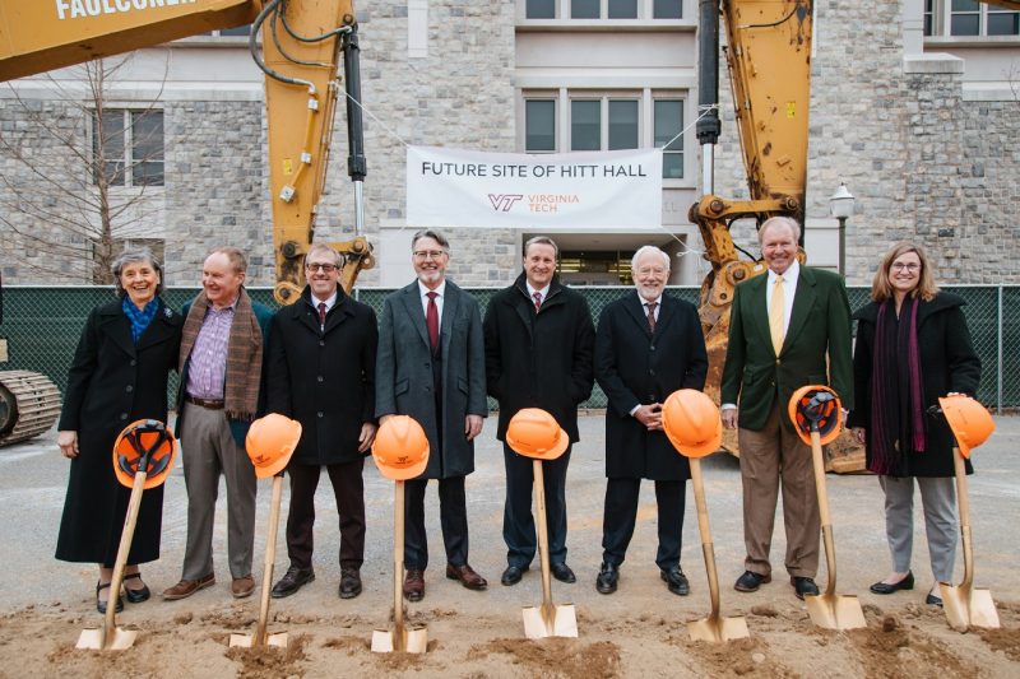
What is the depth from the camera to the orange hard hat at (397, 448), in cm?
341.0
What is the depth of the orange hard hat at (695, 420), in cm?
346.5
